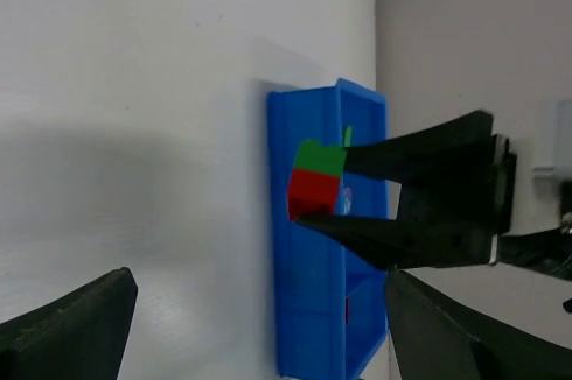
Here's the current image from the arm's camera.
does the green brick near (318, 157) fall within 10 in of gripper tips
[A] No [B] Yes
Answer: [B]
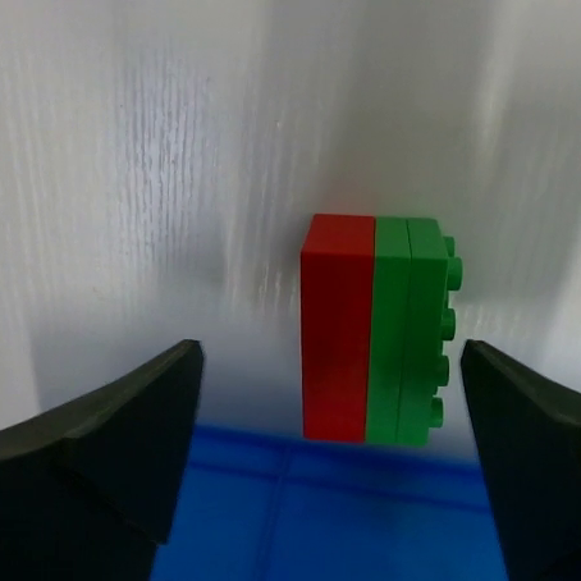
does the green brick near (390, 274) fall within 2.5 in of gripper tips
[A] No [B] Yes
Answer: [B]
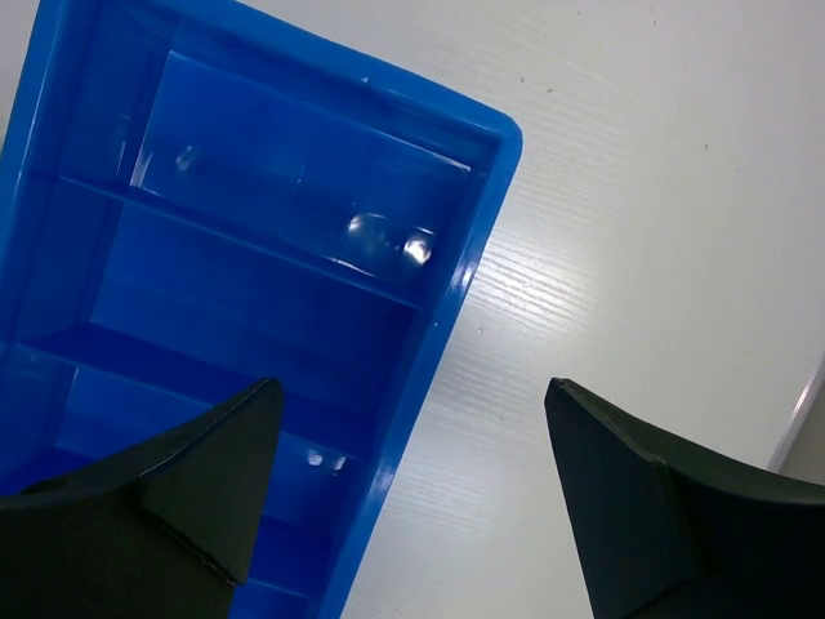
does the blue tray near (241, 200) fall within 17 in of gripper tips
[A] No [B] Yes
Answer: [B]
